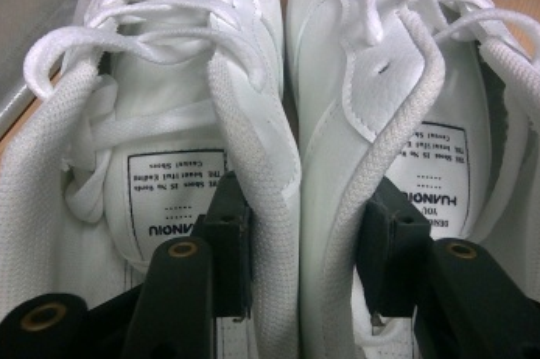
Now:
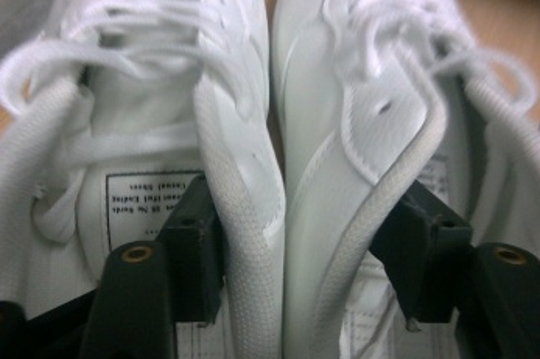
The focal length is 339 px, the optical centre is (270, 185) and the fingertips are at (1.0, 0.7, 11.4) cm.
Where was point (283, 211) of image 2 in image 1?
[299, 175]
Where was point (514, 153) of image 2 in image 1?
[532, 112]
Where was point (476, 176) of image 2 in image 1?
[497, 143]
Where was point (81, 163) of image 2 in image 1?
[107, 146]
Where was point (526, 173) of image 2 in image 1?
out of view
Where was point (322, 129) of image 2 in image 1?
[328, 98]
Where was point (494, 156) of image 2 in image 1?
[513, 121]
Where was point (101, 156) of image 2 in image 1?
[125, 137]
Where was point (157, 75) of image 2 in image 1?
[174, 58]
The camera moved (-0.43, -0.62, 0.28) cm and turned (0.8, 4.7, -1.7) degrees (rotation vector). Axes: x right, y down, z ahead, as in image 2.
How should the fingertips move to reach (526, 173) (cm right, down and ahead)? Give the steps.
In image 1: out of view, so can't triangulate
Depth by eye: about 10.9 cm
Right of the camera = (x - centre x) * depth / focal length = (526 - 270) * 10.9 / 339 = 8.2 cm
Down from the camera = (y - centre y) * depth / focal length = (173 - 185) * 10.9 / 339 = -0.4 cm
From the fingertips = (right, down, depth) - fingertips = (8.2, -0.4, 10.9) - (1.0, 0.7, 11.4) = (7.2, -1.1, -0.5) cm
Is that point where the fingertips would close? no
